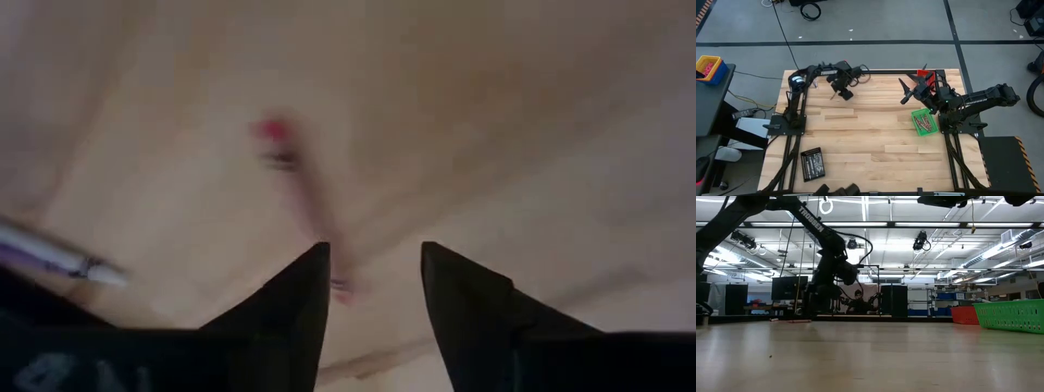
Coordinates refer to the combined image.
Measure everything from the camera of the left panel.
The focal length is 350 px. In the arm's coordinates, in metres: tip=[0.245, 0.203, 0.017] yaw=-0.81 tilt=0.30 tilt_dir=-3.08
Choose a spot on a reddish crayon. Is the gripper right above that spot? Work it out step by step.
Reddish crayon: pixel (299, 189)
Where the gripper would land: (389, 220)
Error right in the image ≈ -0.032 m
Error up in the image ≈ 0.010 m
Image right, in the arm's axes = (cos(yaw), sin(yaw)) = (cos(-0.81), sin(-0.81)) = (0.689, -0.724)
Image up, in the arm's axes = (-sin(yaw), cos(yaw)) = (0.724, 0.689)
Move = error right × image right + error up × image up = -0.032 × (0.689, -0.724) + 0.010 × (0.724, 0.689) = (-0.015, 0.030) m
Goal = tip + move = (0.245, 0.203) + (-0.015, 0.030) = (0.230, 0.233) m
Distance to move = √((-0.015)² + 0.030²) = 0.034 m
Lined up (within 0.02 m)? 0.034 ≥ 0.02, so no
